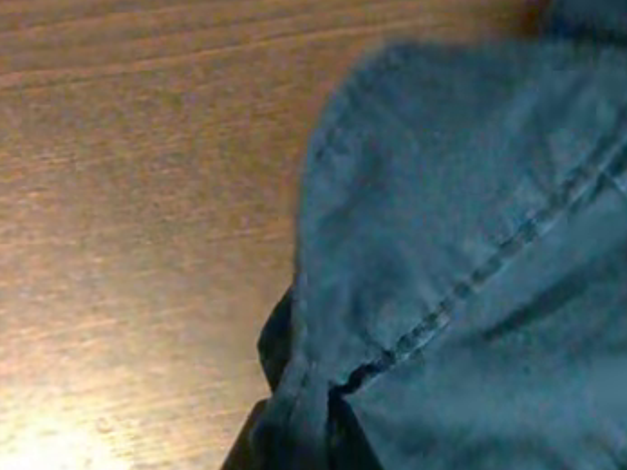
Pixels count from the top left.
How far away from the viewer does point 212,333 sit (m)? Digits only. 0.193
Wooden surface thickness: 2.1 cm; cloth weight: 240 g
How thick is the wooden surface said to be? The wooden surface is 2.1 cm thick.
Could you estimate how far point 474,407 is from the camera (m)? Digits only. 0.189
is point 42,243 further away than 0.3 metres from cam No
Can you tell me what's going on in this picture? A crumpled piece of dark blue cloth with a visible seam lies on a brown wood-grain surface. Light reflects brightly off the wood in the lower left corner. Dark pointed shapes, probably the gripper's tips, show at the bottom edge by the cloth.
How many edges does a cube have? Twelve edges
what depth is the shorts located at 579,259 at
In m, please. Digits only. 0.179
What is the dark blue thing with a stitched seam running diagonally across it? A piece of fabric, likely a garment
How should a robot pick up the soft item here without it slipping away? Pinch a fold firmly and lift slowly
